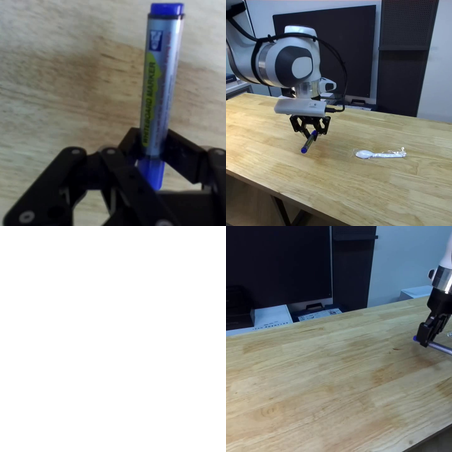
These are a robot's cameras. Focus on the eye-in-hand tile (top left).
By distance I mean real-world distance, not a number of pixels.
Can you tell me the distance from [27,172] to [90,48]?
121mm

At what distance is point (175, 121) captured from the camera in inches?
7.78

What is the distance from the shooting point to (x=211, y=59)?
18.2 cm

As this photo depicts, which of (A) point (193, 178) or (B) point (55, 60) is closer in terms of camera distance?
(A) point (193, 178)

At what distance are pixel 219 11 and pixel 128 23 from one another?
0.068 m

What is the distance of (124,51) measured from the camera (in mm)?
174

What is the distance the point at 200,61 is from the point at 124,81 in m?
0.061

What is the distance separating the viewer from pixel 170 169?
0.141 m

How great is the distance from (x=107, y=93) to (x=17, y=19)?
83 mm

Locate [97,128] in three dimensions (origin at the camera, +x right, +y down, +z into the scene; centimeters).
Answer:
(-1.3, 1.3, 19.4)

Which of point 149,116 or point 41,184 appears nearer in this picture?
point 41,184

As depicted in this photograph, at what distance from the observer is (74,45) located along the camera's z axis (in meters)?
0.170

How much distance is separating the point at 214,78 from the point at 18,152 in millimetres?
174

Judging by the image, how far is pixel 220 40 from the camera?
0.177 meters

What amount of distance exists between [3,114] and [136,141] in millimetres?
110

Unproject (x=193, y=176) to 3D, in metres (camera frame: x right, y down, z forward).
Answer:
(0.035, 0.028, 0.101)

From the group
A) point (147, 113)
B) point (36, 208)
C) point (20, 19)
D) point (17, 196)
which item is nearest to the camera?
point (36, 208)

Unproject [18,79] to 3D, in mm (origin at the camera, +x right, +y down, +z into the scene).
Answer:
(-72, -25, 175)

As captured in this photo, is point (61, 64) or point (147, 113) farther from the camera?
point (61, 64)

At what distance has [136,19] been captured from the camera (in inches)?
6.58

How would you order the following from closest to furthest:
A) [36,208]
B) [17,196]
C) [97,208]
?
[36,208]
[97,208]
[17,196]

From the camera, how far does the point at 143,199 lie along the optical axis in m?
0.083

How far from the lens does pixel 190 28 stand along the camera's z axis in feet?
0.566
